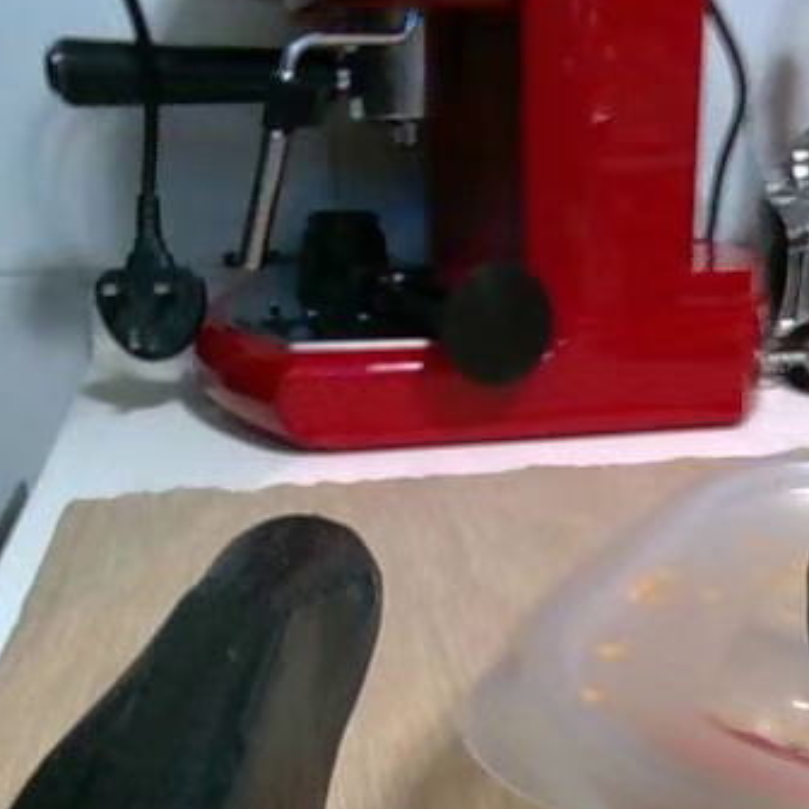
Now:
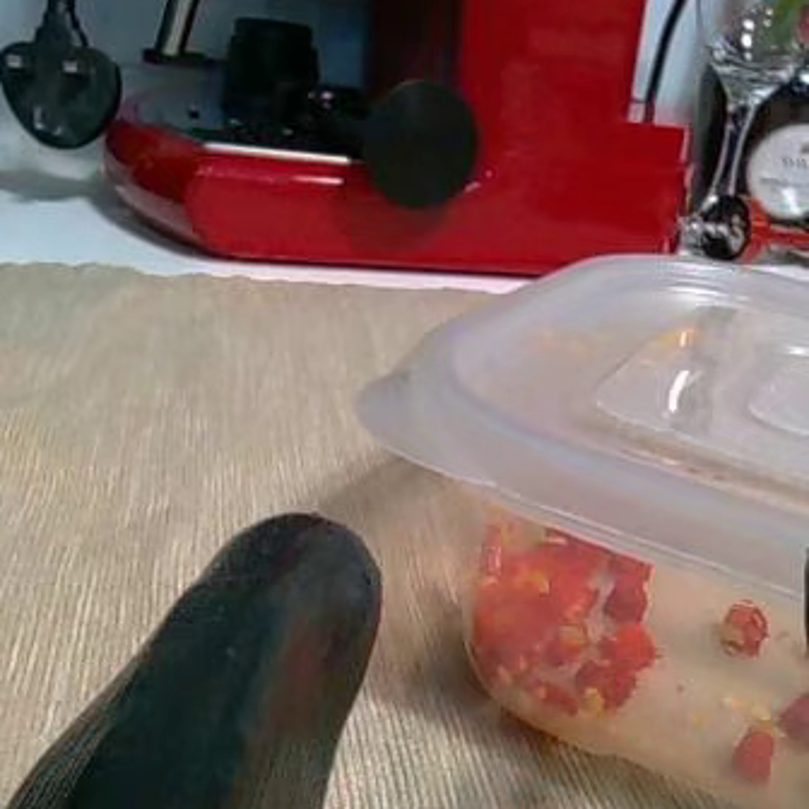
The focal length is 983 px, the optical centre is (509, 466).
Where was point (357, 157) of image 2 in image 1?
[434, 339]
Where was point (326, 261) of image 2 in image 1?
[412, 443]
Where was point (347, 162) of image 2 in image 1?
[425, 345]
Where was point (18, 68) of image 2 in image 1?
[113, 295]
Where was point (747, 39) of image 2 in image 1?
[801, 170]
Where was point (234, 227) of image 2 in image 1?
[322, 422]
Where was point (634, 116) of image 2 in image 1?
[698, 262]
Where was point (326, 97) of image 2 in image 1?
[397, 279]
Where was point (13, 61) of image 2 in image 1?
[108, 289]
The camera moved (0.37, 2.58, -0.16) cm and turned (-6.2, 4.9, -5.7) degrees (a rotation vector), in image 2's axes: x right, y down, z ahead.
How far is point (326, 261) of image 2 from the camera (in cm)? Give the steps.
Match in image 1: (412, 443)
Lens distortion: small
With the camera's turn undone = (412, 443) rotated by (6.2, -4.9, 5.7) degrees = (333, 321)
Parallax in y = 321 - 261 = 60 px
Pixels from centre = 321 - 466 = -145 px
Depth = (focal length * move down - pixels from centre * move ahead) / parallax = (983 * 2.58 - (-145) * (-0.16)) / 60 = (2536.14 - 23.2) / 60 = 2512.94 / 60 = 41.9 cm
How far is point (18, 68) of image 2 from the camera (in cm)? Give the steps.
Match in image 1: (113, 295)
Lens distortion: small
With the camera's turn undone = (113, 295) rotated by (6.2, -4.9, 5.7) degrees = (25, 128)
Parallax in y = 128 - 68 = 60 px
Pixels from centre = 128 - 466 = -338 px
Depth = (focal length * move down - pixels from centre * move ahead) / parallax = (983 * 2.58 - (-338) * (-0.16)) / 60 = (2536.14 - 54.08) / 60 = 2482.06 / 60 = 41.4 cm
